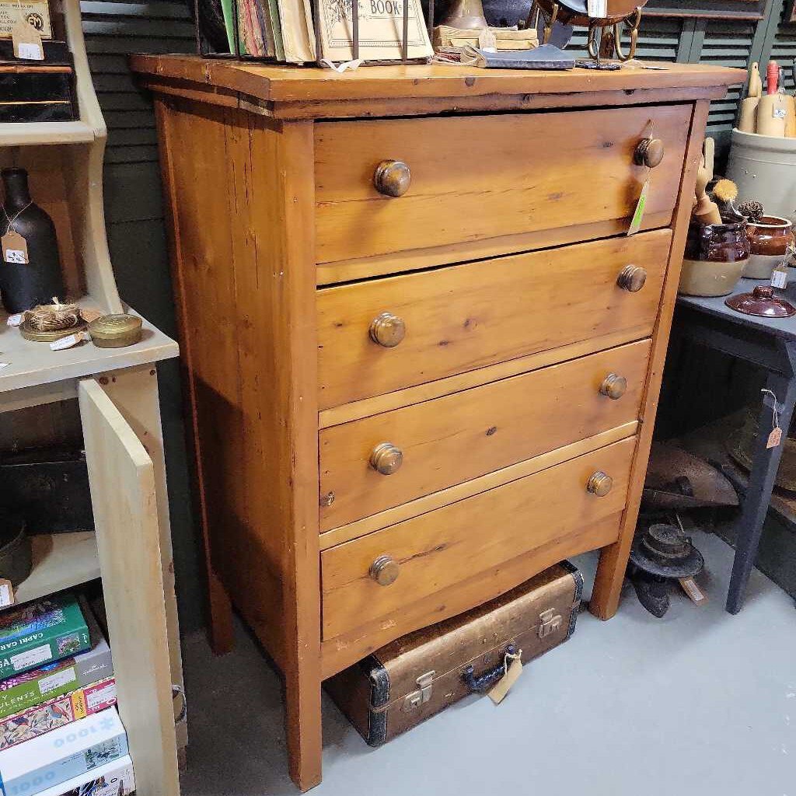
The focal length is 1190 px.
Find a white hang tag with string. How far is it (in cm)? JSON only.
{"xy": [775, 420], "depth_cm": 267.5}
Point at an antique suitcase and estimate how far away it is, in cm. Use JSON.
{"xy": [456, 657], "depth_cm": 252.9}
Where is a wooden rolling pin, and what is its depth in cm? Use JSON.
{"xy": [772, 106], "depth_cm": 304.8}
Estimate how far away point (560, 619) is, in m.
2.719
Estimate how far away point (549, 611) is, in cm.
268.4
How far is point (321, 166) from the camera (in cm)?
195.6
